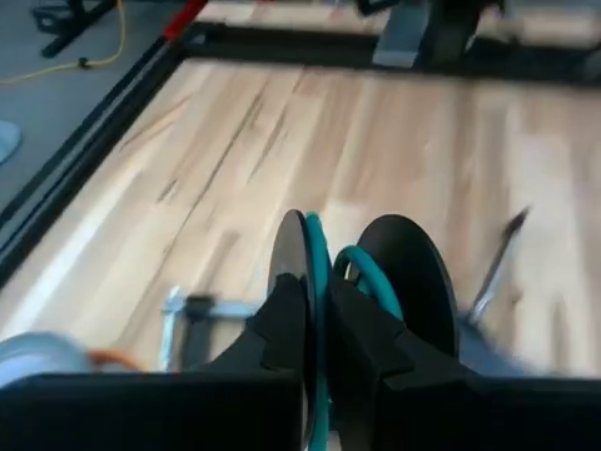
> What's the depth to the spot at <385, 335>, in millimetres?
Close to 73 millimetres.
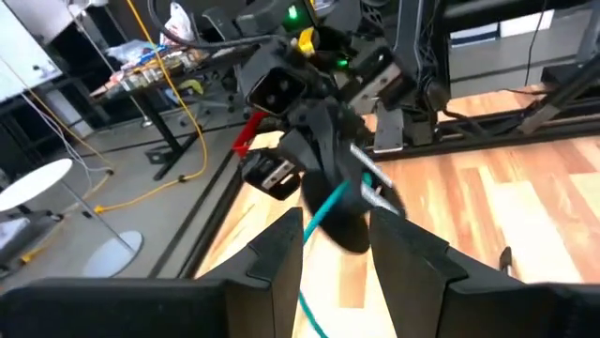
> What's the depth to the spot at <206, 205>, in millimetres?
Close to 2111 millimetres.
